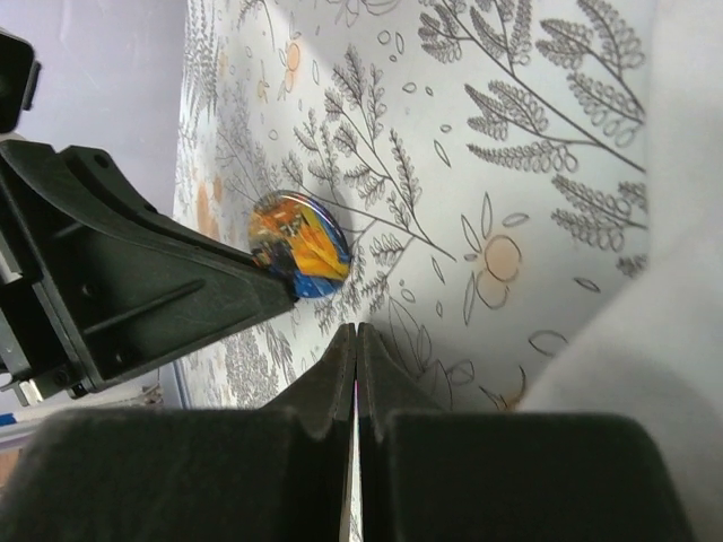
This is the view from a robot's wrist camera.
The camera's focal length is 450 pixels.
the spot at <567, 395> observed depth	9 centimeters
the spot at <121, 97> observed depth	44 centimeters
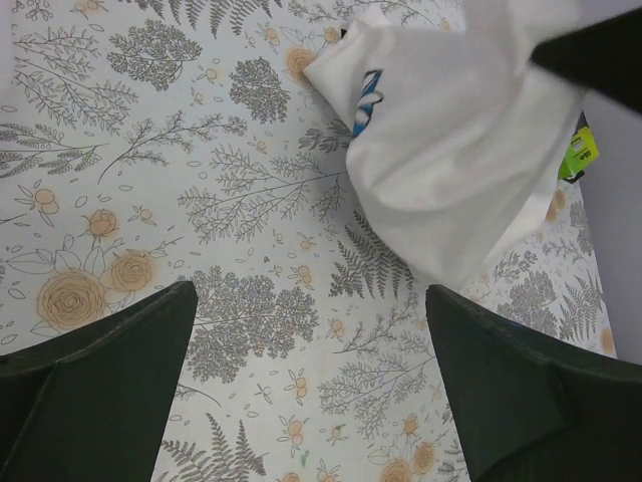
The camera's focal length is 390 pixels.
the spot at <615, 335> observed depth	65 centimeters
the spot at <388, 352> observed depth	39 centimeters
